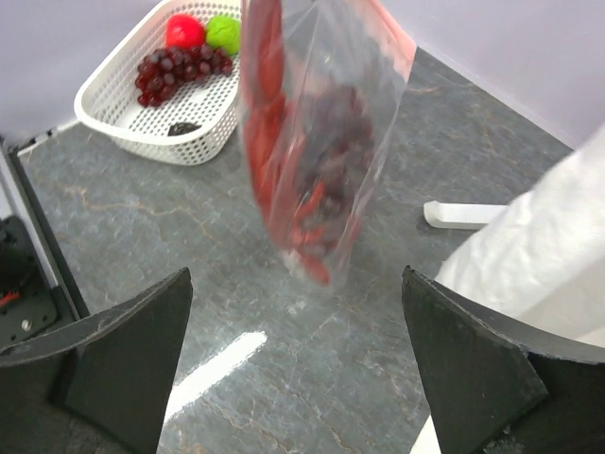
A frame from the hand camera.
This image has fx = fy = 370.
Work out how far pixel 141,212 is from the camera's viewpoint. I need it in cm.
Approximately 54.6 centimetres.
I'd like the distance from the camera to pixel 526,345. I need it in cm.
Approximately 7.4 centimetres.
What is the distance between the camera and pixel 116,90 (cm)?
Approximately 60.9 centimetres.
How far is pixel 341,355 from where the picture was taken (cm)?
Approximately 43.3 centimetres.
